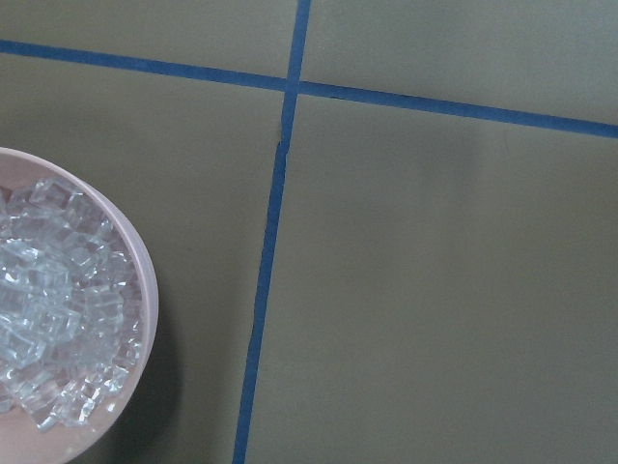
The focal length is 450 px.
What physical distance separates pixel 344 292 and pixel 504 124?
184 millimetres

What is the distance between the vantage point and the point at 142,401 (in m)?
0.36

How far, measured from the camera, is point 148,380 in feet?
1.19

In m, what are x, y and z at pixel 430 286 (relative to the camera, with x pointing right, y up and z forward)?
(0.096, -0.045, 0.358)

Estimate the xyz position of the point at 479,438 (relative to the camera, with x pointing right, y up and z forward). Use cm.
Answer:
(13.7, -16.8, 36.1)

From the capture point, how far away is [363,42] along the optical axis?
0.35m

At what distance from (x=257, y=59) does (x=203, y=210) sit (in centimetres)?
12.7

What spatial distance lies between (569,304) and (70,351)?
0.38 metres

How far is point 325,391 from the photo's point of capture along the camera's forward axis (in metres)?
0.36

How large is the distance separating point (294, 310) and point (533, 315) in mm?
191

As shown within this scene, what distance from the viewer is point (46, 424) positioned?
0.997 feet

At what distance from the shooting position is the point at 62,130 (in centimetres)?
35.6

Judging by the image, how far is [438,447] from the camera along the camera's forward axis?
36.1 centimetres

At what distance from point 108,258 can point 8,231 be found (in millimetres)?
74

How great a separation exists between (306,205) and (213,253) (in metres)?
0.08

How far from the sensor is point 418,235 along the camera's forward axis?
35.6cm

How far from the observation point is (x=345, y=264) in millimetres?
358

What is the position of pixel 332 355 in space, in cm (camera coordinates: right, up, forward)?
(1.8, -10.0, 36.0)
